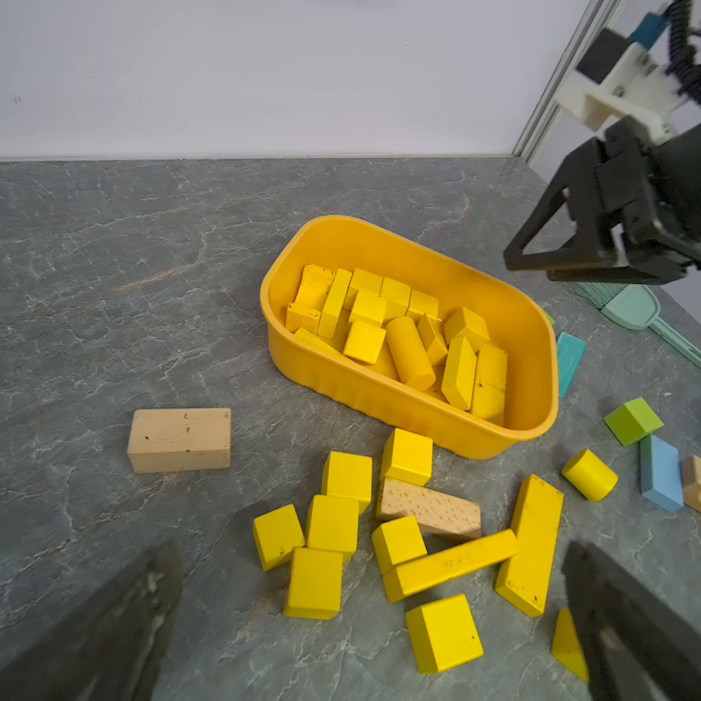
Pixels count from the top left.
Operator: How far am I from the short cylinder, measured at the fingertips?
Options: 0.41m | 0.83m | 0.29m | 0.59m
Robot: 0.29m
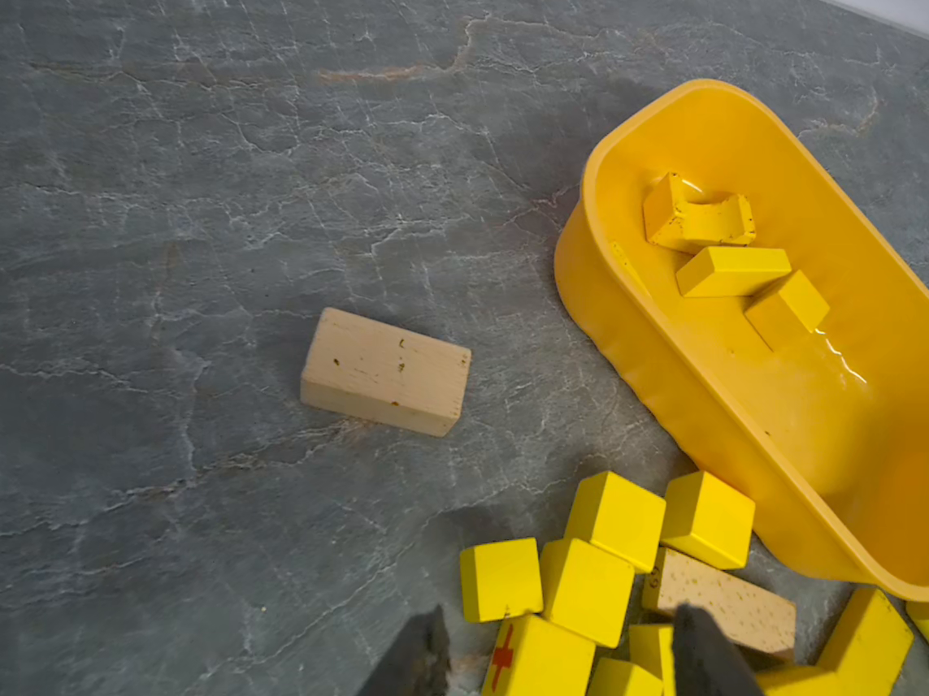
Operator: How far am I from the red-cross yellow block, measured at the fingertips?
Options: 0.08m | 0.16m | 0.06m | 0.12m
Robot: 0.12m
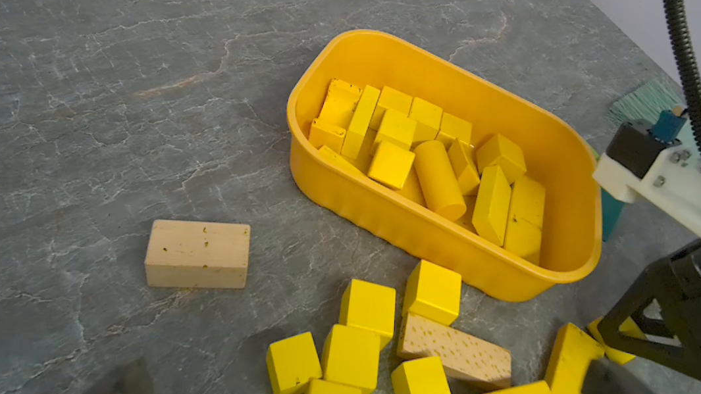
Operator: How far am I from the yellow-orange tub at pixel (x=401, y=229), measured at the fingertips?
Options: 2.16m | 0.47m | 0.22m | 1.01m
Robot: 0.22m
